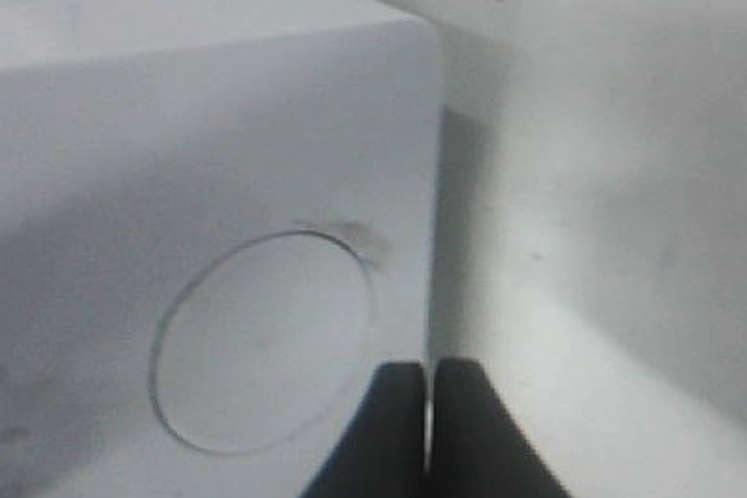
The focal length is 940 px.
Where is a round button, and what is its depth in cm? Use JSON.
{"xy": [261, 340], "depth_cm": 13.6}
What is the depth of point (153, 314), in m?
0.12
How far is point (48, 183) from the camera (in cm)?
11.1
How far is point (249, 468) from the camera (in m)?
0.14
